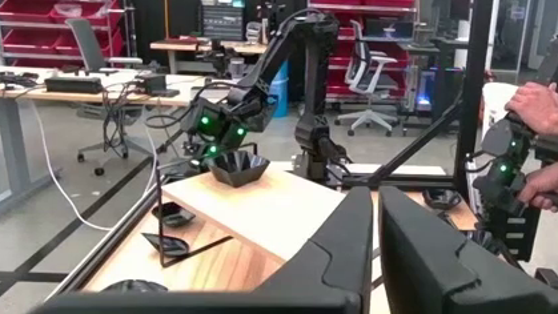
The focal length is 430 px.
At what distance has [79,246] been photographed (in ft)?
7.910

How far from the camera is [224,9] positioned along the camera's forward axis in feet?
14.922

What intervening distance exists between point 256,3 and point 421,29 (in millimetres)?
1769

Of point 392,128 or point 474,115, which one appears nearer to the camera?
point 474,115

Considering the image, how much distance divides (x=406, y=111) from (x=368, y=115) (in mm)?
409

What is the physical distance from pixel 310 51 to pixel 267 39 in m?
3.656

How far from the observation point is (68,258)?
2.314m

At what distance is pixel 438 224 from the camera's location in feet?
0.261

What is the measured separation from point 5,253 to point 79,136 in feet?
5.697

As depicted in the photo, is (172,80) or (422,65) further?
(422,65)

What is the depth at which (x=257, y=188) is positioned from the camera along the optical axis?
72.0cm

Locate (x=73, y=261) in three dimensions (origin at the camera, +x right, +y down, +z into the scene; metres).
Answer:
(-0.998, 0.512, 2.300)

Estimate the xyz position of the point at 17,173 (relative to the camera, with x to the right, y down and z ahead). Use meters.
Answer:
(-1.579, 0.096, 2.868)

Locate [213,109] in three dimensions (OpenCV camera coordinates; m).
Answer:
(-0.122, -0.092, 0.850)

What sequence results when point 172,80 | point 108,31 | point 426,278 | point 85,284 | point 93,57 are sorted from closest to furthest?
point 426,278 → point 85,284 → point 172,80 → point 93,57 → point 108,31

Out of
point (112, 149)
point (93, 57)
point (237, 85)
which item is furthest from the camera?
point (112, 149)

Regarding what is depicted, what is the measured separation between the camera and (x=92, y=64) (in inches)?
123.64

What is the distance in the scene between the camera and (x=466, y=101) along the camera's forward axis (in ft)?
3.144

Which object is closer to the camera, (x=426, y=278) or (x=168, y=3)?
(x=426, y=278)

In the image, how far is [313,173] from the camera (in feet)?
3.526

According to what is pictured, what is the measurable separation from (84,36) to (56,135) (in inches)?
40.87

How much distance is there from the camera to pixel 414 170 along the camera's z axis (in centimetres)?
111.9

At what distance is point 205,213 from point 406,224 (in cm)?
57.8
